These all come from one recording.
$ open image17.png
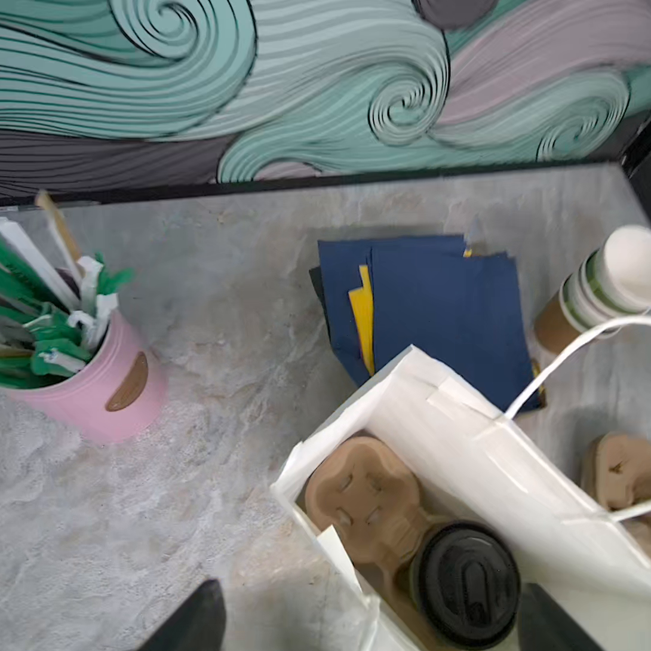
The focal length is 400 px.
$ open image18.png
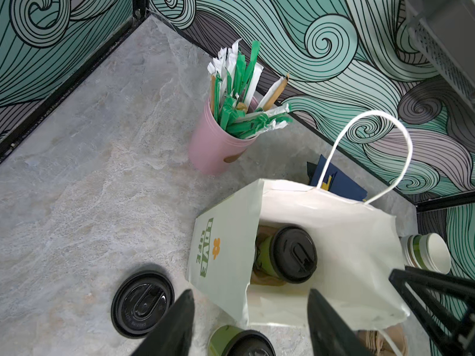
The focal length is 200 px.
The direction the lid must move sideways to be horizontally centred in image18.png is right.
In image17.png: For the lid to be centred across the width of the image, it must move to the left.
